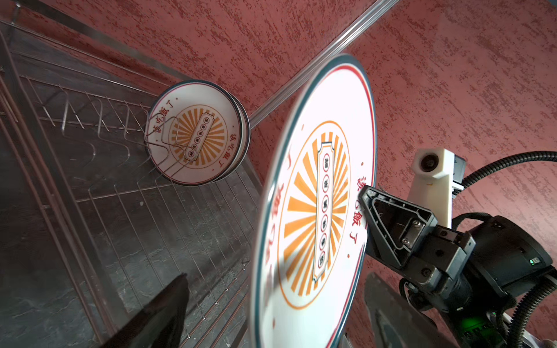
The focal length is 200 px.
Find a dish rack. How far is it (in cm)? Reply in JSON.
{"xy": [105, 230], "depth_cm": 25.0}
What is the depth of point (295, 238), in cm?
9.8
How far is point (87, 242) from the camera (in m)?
0.23
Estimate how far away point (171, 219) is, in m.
0.34
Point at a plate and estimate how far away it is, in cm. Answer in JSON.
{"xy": [194, 131], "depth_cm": 36.0}
